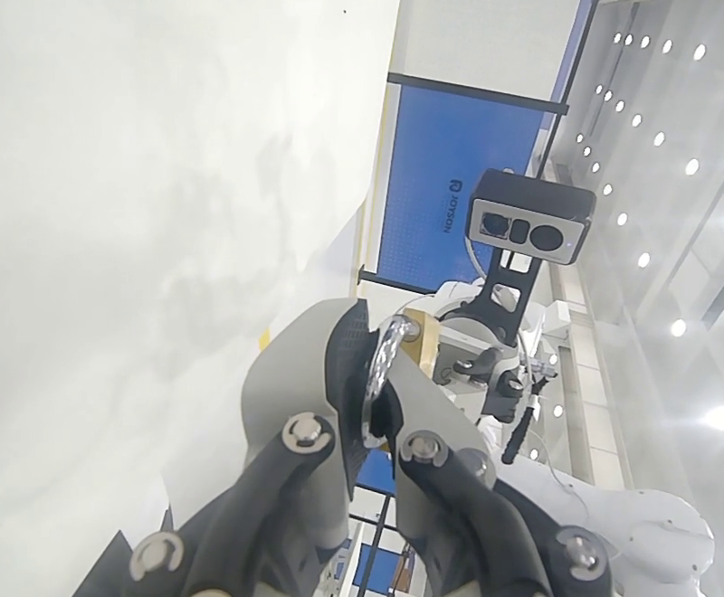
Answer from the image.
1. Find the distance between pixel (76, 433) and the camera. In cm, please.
It's about 17.3 cm away.
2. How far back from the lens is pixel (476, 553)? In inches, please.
Somewhere near 2.7 in.
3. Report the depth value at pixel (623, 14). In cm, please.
Around 534.3 cm.
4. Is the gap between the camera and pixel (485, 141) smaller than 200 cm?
No.
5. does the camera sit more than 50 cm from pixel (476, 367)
No.
